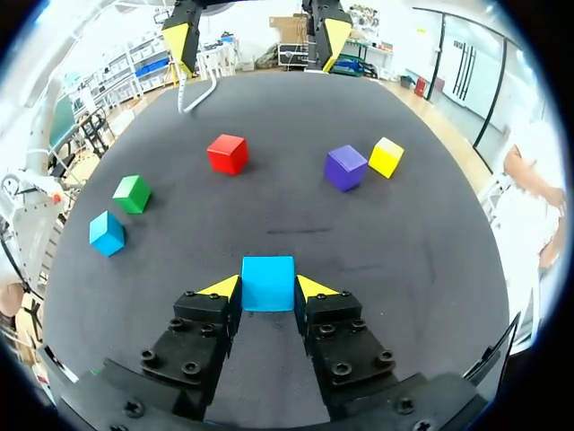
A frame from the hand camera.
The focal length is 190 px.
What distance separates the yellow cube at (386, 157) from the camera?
17.7 centimeters
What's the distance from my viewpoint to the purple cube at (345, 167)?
15.9 centimeters
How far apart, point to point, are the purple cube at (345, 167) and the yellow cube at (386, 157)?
6.4 centimeters
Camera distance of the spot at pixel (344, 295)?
7.1 centimeters
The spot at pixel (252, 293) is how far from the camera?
9.7 centimeters
